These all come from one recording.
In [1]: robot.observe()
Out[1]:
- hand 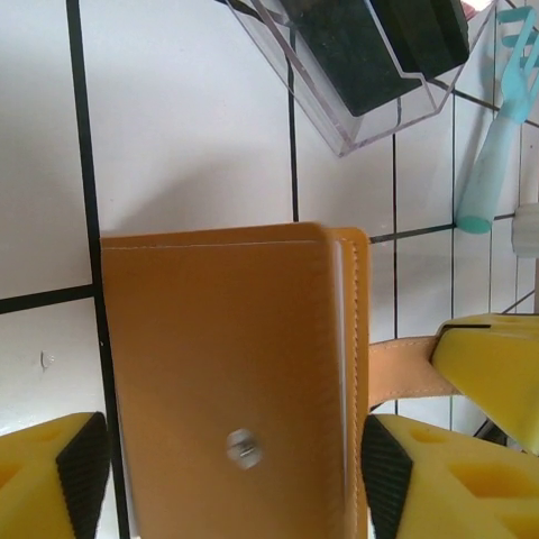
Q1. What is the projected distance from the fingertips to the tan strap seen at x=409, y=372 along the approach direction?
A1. 55 mm

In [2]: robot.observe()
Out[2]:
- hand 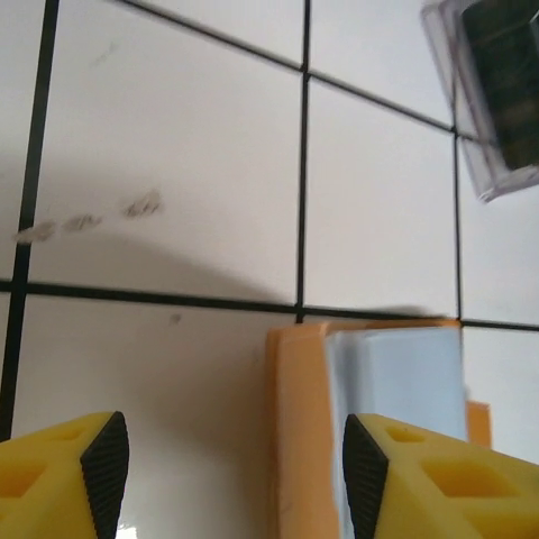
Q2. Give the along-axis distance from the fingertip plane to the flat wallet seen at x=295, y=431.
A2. 46 mm

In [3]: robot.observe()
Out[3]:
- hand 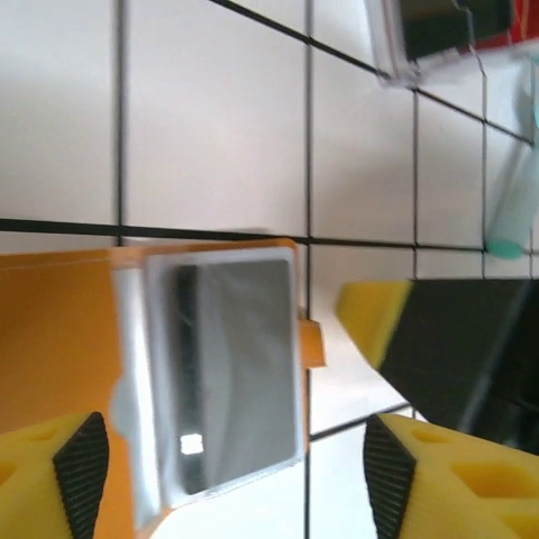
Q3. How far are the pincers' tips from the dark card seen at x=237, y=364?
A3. 87 mm

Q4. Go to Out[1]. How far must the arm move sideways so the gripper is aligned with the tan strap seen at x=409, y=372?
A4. Right by 61 mm

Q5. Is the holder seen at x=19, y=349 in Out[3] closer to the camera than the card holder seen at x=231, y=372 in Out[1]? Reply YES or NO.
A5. NO

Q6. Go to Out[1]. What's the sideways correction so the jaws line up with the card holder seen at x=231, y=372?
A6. Left by 1 mm

